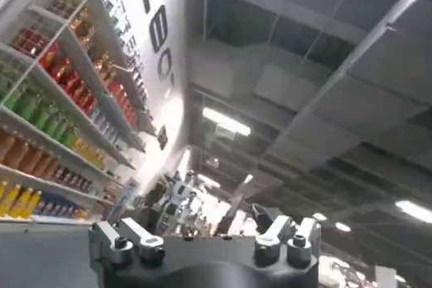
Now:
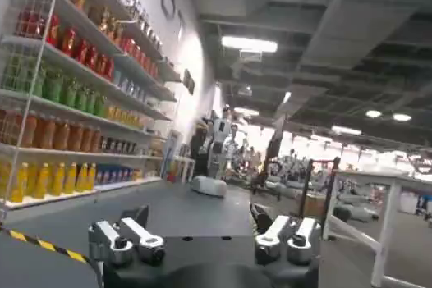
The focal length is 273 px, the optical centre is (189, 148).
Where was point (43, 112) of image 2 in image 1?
[7, 124]
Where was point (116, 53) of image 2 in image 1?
[102, 92]
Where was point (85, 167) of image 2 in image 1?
[29, 192]
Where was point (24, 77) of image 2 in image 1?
[1, 86]
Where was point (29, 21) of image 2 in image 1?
[28, 39]
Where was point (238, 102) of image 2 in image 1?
[203, 170]
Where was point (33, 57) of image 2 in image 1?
[19, 71]
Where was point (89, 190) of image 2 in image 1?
[23, 218]
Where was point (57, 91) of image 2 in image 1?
[30, 109]
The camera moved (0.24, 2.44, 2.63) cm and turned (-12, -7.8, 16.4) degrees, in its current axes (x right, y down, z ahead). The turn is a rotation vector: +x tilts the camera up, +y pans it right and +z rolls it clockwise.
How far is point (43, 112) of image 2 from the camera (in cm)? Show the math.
Match in image 1: (7, 124)
Lens distortion: small
Corrected for the turn = (7, 124) rotated by (12, 7.8, -16.4) degrees = (46, 115)
Disparity in x = 46 - 43 = 3 px, too small to triangulate
Depth by eye ≈ 192.2 cm
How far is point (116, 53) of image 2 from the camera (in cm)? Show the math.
Match in image 1: (102, 92)
Lens distortion: small
Corrected for the turn = (102, 92) rotated by (12, 7.8, -16.4) degrees = (117, 56)
Disparity in y = 56 - 53 = 3 px, too small to triangulate
Depth by eye ≈ 241.3 cm
